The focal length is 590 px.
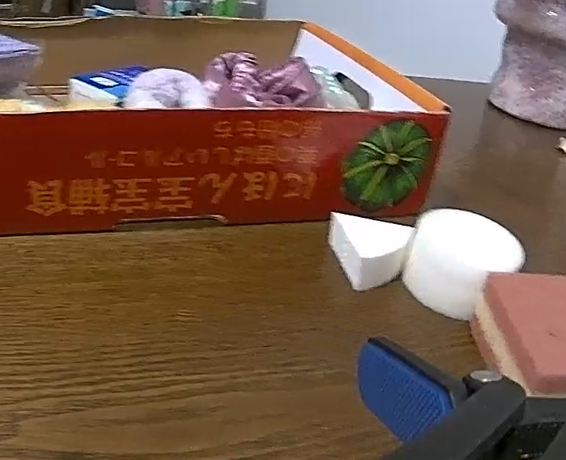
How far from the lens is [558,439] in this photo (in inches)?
3.23

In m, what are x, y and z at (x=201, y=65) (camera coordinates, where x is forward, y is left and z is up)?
(0.502, 0.069, 0.145)

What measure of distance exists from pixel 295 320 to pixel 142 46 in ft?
1.017

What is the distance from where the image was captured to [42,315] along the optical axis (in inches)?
9.48

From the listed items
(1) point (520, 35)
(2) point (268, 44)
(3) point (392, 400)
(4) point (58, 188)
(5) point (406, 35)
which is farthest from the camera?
(5) point (406, 35)

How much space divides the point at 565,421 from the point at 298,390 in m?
0.155

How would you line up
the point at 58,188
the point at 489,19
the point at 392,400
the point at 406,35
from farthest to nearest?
the point at 406,35 > the point at 489,19 > the point at 58,188 > the point at 392,400

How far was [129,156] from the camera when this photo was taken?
282 mm

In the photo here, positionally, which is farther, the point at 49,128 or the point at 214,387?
the point at 49,128

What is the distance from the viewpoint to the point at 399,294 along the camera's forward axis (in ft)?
0.983

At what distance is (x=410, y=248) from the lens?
302 mm

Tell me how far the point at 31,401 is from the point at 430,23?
1141mm

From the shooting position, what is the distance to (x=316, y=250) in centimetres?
32.3

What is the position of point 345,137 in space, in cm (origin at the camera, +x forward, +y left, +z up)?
(32.1, -3.5, 5.0)

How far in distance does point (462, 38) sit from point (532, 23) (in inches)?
21.01

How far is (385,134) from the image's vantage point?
33.0 cm

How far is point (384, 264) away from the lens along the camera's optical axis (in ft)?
0.972

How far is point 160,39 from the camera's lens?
0.478 meters

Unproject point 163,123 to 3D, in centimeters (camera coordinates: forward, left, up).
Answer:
(27.8, 5.7, 5.2)

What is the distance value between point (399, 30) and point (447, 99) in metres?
0.710

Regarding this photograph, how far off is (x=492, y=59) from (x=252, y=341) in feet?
2.971

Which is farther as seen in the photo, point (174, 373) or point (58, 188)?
point (58, 188)

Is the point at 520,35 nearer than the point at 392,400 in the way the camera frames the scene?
No
